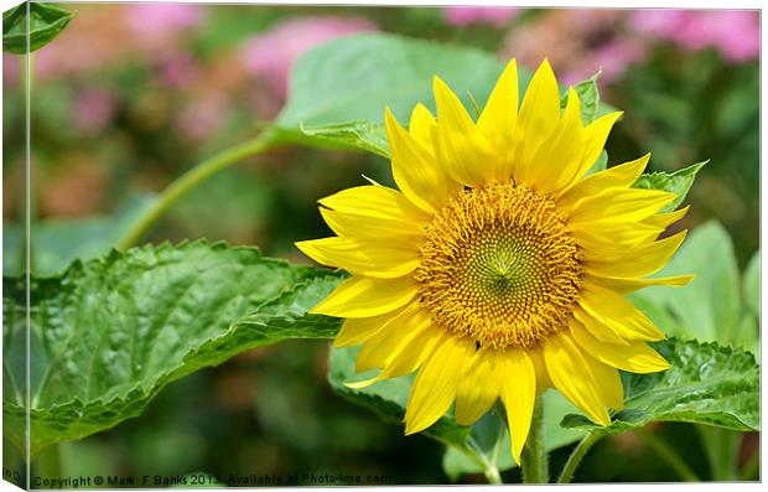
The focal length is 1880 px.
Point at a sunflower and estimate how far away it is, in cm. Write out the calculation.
Position in the image: (501, 260)
Opposite edges: (337, 342), (672, 193)
Apparent size = √((672 - 337)² + (342 - 193)²) = 367 px
Actual size ≈ 14.1 cm
Distance from the camera = focal length × actual size / apparent size = 1880 × 14.1 / 367 = 72.2 cm
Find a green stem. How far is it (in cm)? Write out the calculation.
Position in the image: (192, 184)
Opposite edges: (118, 246), (269, 133)
Apparent size = √((269 - 118)² + (246 - 133)²) = 189 px
Actual size ≈ 9.0 cm
Distance from the camera = focal length × actual size / apparent size = 1880 × 9.0 / 189 = 89.5 cm
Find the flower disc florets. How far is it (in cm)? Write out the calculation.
Position in the image: (499, 267)
Opposite edges: (460, 195), (540, 338)
Apparent size = √((540 - 460)² + (338 - 195)²) = 164 px
Actual size ≈ 6.4 cm
Distance from the camera = focal length × actual size / apparent size = 1880 × 6.4 / 164 = 73.4 cm
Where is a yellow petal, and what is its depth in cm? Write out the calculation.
Position in the image: (364, 255)
Opposite edges: (296, 246), (420, 262)
Apparent size = √((420 - 296)² + (262 - 246)²) = 125 px
Actual size ≈ 4.8 cm
Distance from the camera = focal length × actual size / apparent size = 1880 × 4.8 / 125 = 72.2 cm
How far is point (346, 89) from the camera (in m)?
0.959
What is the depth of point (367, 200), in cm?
72.4
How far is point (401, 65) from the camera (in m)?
0.959
